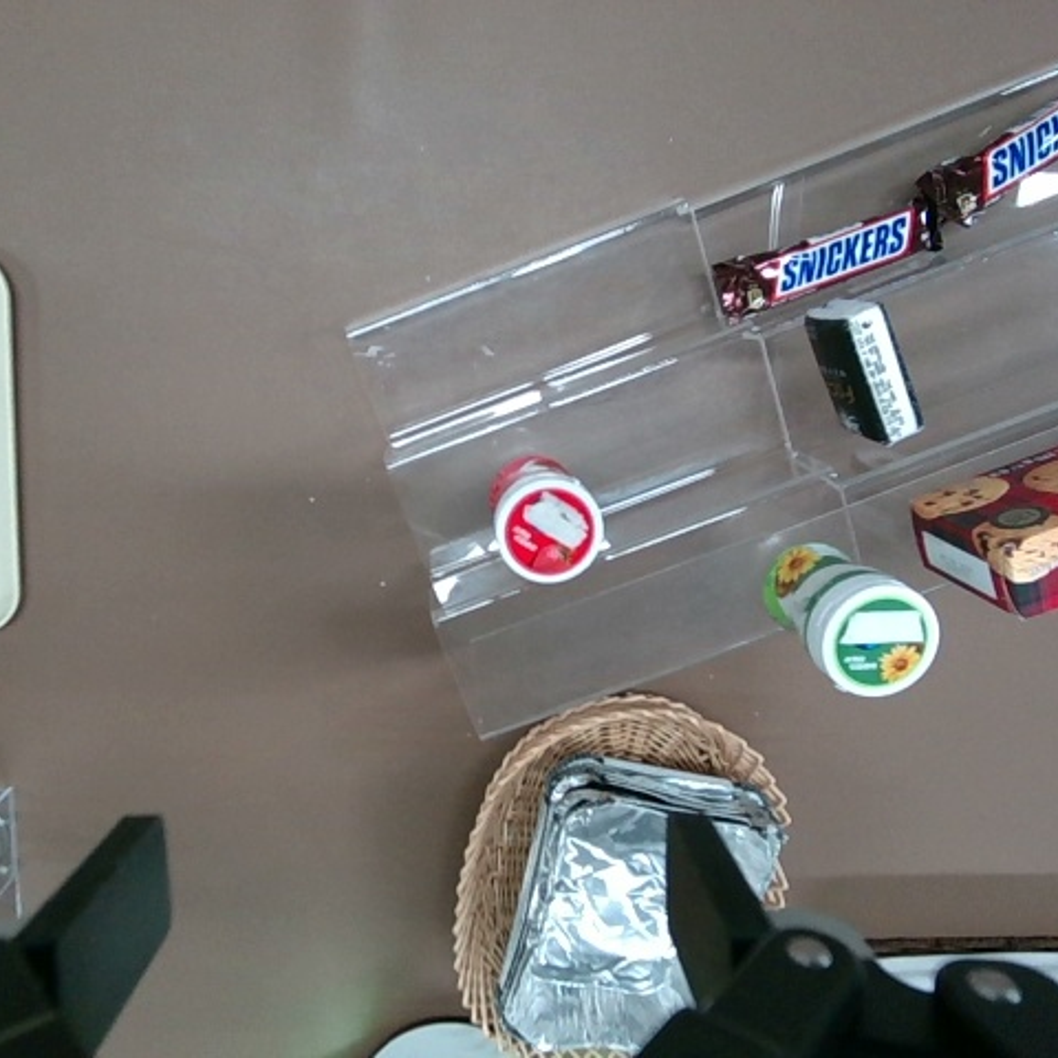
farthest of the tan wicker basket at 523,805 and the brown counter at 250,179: The tan wicker basket
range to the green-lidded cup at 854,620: 36.8 centimeters
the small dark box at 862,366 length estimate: 7.9 centimeters
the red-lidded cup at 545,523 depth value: 40.7 centimeters
